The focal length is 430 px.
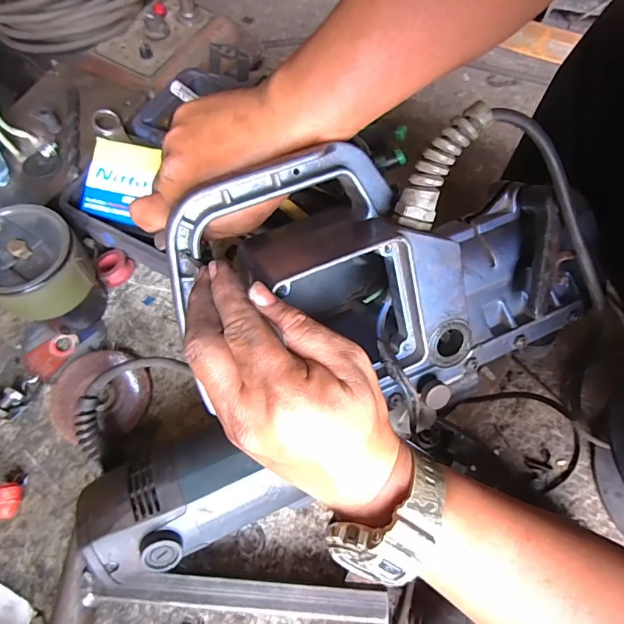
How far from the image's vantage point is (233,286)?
0.749 ft

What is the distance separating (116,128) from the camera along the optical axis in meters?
0.461

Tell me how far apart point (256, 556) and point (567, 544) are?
24.4 centimetres

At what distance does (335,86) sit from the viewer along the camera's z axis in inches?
10.33

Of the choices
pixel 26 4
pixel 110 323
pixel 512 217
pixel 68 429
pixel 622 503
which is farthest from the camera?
pixel 622 503

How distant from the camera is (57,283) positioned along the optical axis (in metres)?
0.373

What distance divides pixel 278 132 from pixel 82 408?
0.270 meters

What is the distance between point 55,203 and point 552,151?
43.7cm

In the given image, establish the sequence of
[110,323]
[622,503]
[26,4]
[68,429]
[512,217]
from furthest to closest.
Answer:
[622,503] > [26,4] > [110,323] > [68,429] > [512,217]

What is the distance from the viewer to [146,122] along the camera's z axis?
48.5 centimetres

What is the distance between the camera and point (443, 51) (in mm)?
259

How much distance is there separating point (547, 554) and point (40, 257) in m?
0.422

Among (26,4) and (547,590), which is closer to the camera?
(547,590)

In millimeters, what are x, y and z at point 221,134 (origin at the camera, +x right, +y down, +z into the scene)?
(-59, -116, 283)

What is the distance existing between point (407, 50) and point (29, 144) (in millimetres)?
405

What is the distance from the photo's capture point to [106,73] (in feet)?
1.989

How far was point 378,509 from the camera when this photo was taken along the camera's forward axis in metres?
0.234

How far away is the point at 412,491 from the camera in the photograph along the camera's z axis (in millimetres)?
229

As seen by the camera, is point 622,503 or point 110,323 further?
point 622,503

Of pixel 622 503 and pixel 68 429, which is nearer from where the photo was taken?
pixel 68 429

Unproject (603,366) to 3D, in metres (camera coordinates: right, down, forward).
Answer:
(0.486, 0.091, 0.722)

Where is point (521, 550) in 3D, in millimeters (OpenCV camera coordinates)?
(114, 130, 236)

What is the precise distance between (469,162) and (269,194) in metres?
0.783
